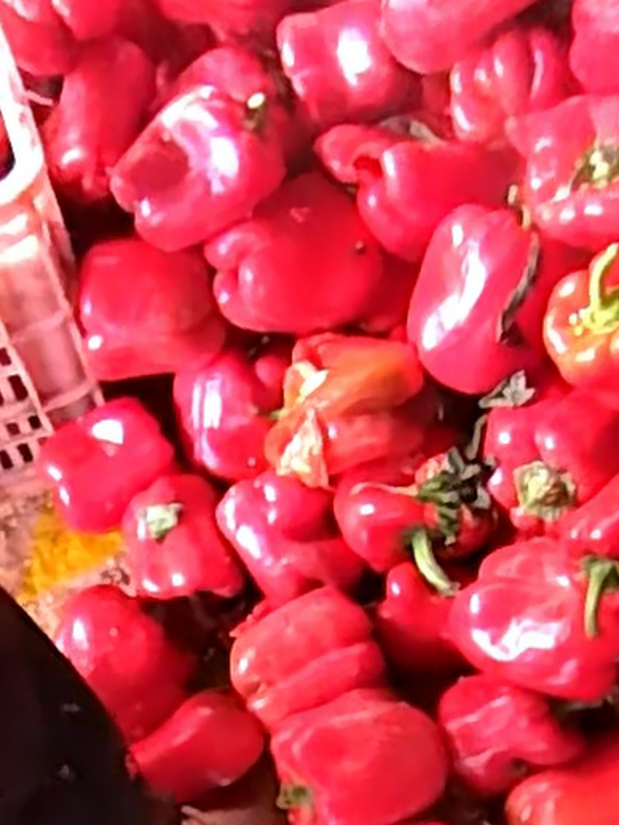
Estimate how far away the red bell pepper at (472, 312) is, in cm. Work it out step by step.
Opposite edges: (481, 205), (458, 393)
Physical size ≈ 12.1 cm
Size in pixels = sqrt((481 - 458)^2 + (393 - 205)^2) = 189 px
Focal length ≈ 1110 px
Distance from the camera = focal length * physical size / size in pixels = 1110 * 12.1 / 189 = 71.1 cm
